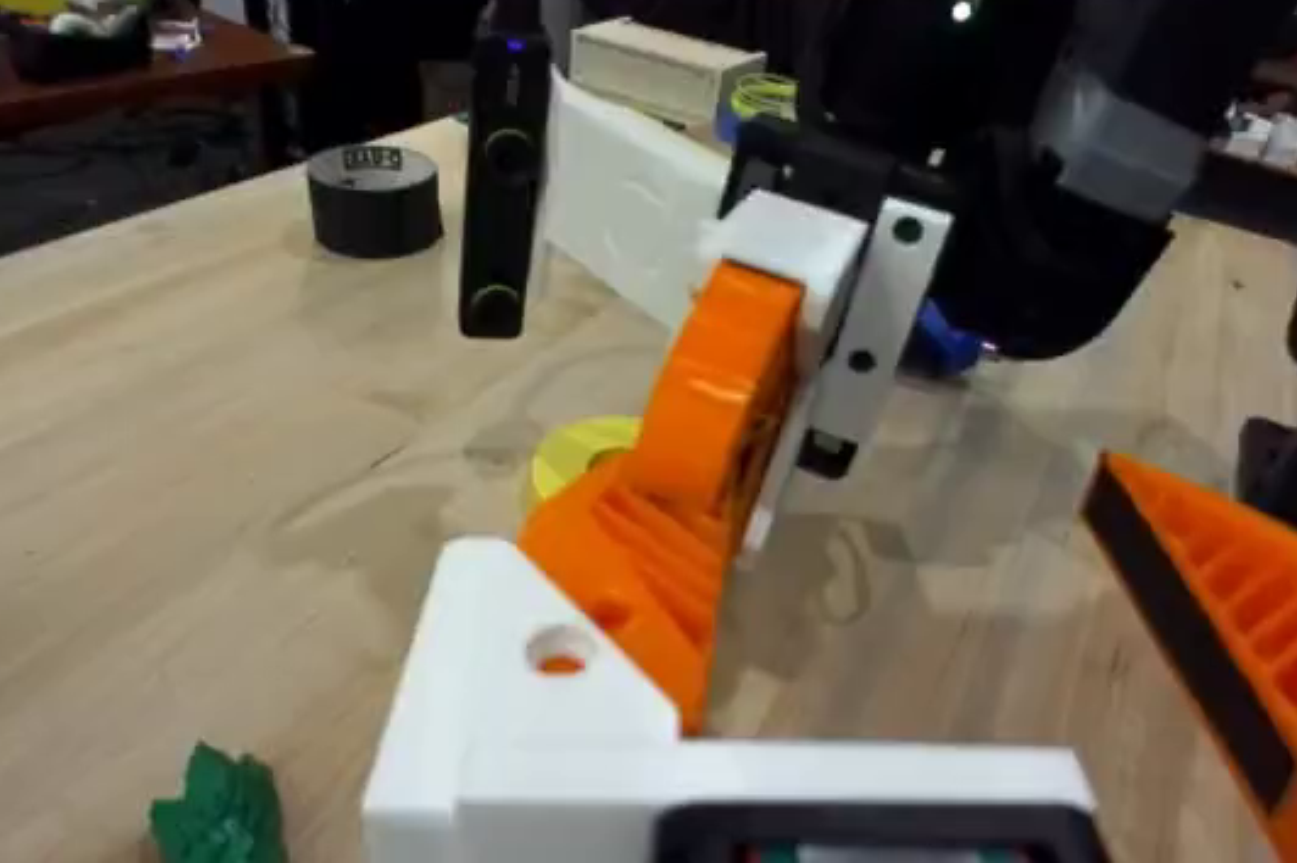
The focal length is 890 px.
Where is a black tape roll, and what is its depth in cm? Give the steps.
Position in the image: (371, 181)
Edges: (313, 202), (437, 202)
Apparent size = 437 - 313 = 124 px
Real size ≈ 7.9 cm
Depth = focal length × real size / apparent size = 890 × 7.9 / 124 = 56.7 cm
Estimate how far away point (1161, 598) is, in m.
0.17
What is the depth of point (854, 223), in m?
0.23
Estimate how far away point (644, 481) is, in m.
0.18
